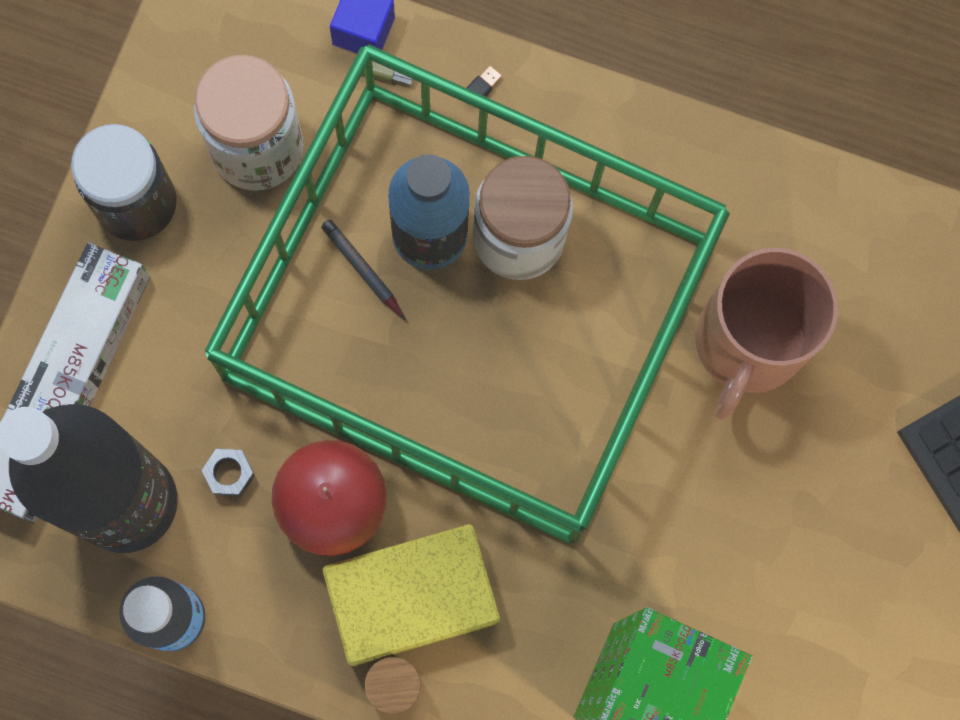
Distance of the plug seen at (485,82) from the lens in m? 1.27
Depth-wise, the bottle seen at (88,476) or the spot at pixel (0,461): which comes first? bottle seen at (88,476)
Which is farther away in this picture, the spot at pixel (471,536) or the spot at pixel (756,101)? spot at pixel (756,101)
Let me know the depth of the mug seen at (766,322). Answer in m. 1.24
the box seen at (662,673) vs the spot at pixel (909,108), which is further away spot at pixel (909,108)
